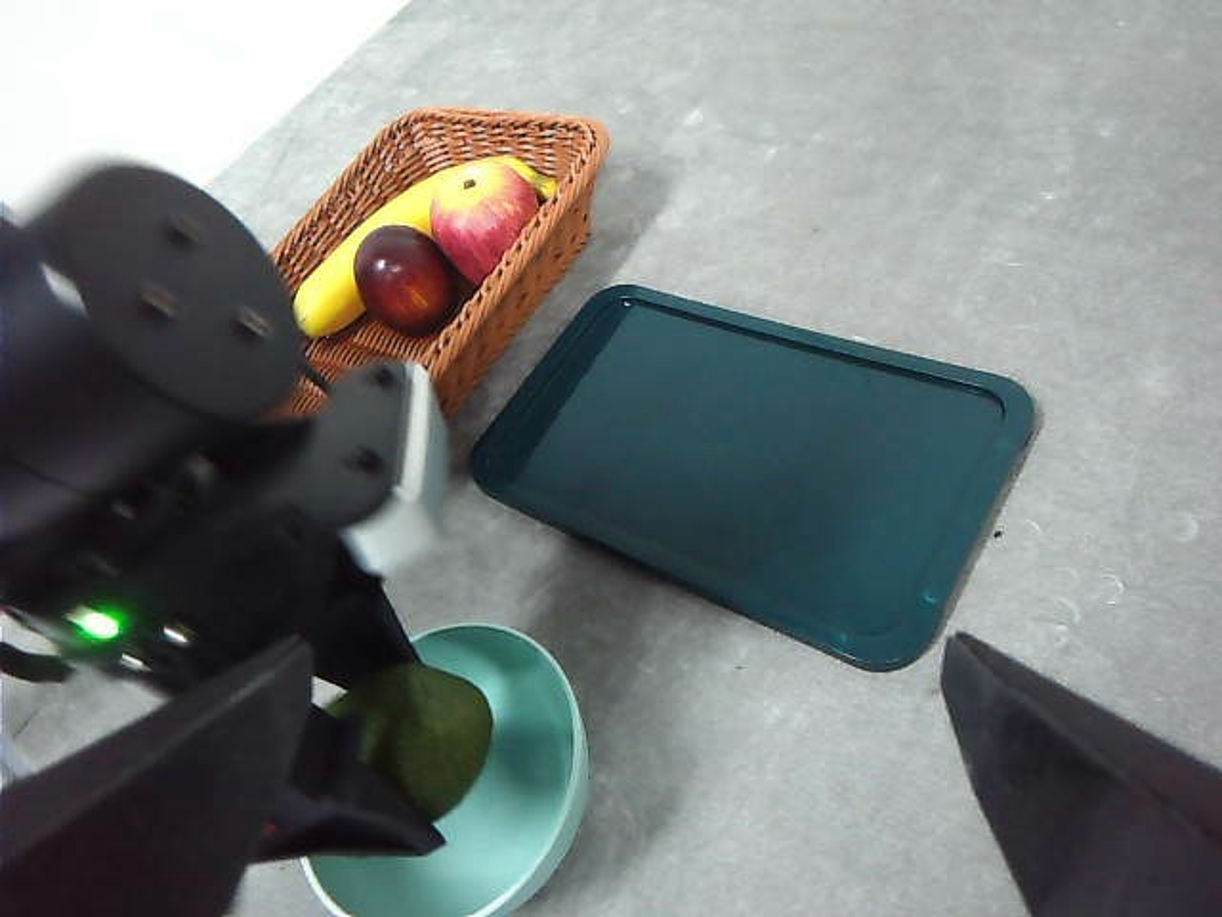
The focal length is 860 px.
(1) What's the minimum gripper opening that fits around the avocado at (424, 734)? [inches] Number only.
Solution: 1.9
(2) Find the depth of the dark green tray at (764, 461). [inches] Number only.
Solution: 17.2
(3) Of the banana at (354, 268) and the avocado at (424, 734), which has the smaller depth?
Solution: avocado
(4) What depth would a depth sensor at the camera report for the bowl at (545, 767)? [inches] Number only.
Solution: 14.3
